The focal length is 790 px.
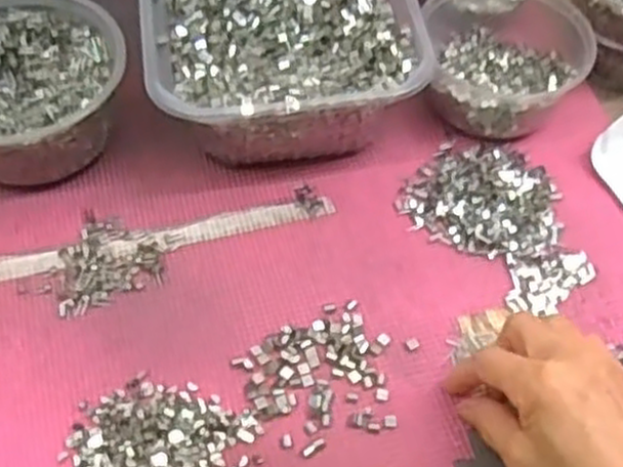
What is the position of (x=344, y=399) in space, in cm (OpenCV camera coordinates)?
(1.8, 9.2, 42.9)

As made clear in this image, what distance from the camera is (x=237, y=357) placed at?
1.459 feet

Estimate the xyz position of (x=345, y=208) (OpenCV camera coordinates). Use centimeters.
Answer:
(2.2, -1.6, 51.3)

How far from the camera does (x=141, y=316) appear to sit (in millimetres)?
464

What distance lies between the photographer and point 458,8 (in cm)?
58.8

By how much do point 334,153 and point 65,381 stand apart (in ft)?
0.722

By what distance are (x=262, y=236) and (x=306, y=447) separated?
0.144 meters

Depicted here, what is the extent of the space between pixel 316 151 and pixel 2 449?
0.255 m

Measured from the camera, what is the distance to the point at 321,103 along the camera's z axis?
1.552 feet

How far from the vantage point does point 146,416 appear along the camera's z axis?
41.8 cm

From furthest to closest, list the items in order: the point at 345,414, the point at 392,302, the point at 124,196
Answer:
the point at 124,196
the point at 392,302
the point at 345,414

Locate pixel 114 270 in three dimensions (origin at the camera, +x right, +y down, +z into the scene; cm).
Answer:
(-11.8, 2.3, 47.8)

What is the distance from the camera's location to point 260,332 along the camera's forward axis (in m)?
0.455

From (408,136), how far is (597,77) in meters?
0.157

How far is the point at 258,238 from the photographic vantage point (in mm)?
499

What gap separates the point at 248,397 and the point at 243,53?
239 mm

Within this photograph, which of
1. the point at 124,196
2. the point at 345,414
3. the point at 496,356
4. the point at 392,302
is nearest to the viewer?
the point at 496,356

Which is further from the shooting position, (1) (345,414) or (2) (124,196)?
(2) (124,196)

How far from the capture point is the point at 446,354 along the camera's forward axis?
449 millimetres

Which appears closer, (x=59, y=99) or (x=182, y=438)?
(x=182, y=438)

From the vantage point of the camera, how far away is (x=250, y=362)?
44.3 cm

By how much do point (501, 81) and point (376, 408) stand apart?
10.42 inches
